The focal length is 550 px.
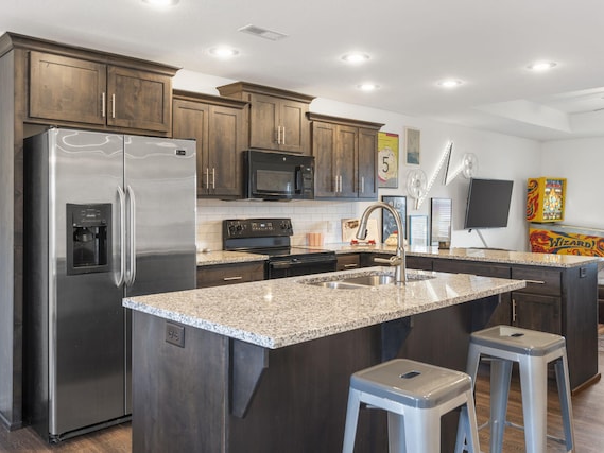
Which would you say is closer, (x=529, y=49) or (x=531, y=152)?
(x=529, y=49)

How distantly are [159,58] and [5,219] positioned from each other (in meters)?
1.60

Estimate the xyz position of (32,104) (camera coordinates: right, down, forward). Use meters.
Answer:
(-1.63, -0.74, 3.31)

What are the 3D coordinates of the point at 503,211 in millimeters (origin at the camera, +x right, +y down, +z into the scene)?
(3044, -224, 8249)

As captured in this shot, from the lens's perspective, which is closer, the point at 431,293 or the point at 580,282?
the point at 431,293

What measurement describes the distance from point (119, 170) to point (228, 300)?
1.54 m

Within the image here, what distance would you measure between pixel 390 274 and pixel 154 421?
1.59 meters

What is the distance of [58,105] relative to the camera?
3415mm

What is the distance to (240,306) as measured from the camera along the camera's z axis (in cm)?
209

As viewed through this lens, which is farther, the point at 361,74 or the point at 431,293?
the point at 361,74

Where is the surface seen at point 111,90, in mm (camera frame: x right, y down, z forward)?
(-1263, -903, 3640)

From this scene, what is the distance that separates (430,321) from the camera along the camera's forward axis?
2625 millimetres

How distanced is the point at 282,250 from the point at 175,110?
5.30ft

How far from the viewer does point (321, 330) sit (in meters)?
1.72

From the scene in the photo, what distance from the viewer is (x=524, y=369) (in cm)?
233

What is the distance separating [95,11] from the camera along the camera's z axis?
3101 mm

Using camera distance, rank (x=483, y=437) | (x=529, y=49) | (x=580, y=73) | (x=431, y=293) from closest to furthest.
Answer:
(x=431, y=293) → (x=483, y=437) → (x=529, y=49) → (x=580, y=73)

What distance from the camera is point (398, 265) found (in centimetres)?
277

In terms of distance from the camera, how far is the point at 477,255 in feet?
14.8

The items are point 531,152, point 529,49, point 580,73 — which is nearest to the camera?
point 529,49

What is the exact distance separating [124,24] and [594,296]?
12.8 feet

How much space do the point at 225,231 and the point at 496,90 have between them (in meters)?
2.92

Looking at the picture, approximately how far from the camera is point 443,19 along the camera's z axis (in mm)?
3273
